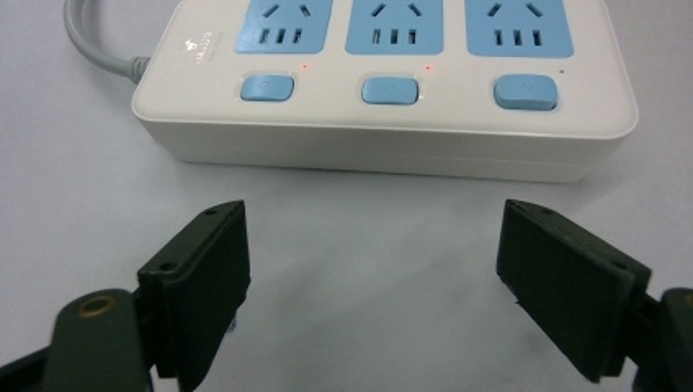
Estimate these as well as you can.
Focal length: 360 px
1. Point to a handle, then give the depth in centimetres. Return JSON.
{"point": null, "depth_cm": null}
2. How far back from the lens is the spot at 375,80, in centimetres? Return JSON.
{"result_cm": 11.9}
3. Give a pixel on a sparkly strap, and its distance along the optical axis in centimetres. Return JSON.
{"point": null, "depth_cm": null}
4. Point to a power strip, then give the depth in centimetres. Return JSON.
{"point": [384, 84], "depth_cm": 11.8}
